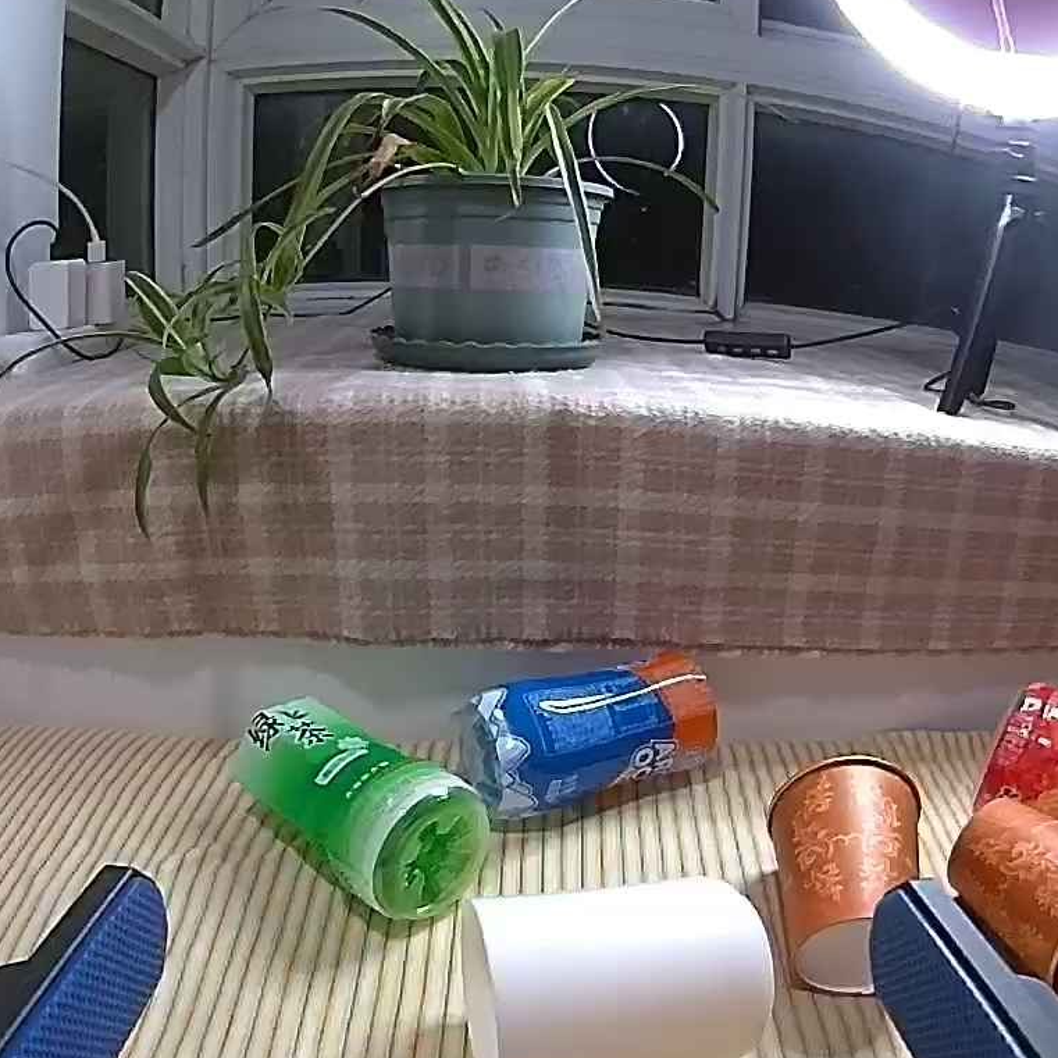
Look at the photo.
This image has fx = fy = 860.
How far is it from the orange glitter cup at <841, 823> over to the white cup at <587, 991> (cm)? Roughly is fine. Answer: 14 cm
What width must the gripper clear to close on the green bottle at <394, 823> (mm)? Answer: 55 mm
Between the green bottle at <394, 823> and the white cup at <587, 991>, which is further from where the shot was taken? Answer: the green bottle
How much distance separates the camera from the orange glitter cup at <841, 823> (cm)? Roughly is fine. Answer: 33 cm
